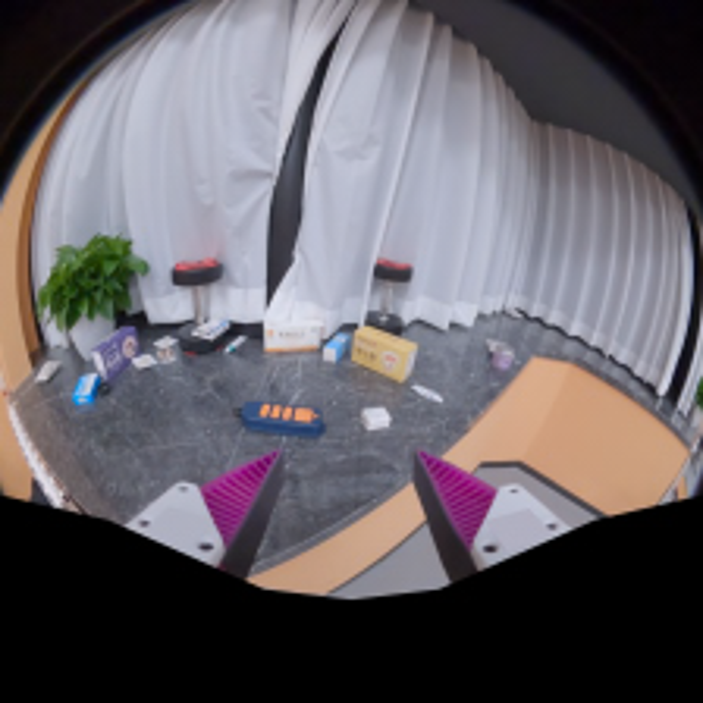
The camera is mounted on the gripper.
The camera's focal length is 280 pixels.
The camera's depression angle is 27 degrees.
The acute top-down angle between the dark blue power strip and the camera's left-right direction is 3 degrees.
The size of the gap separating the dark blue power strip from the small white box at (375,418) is 94 millimetres.
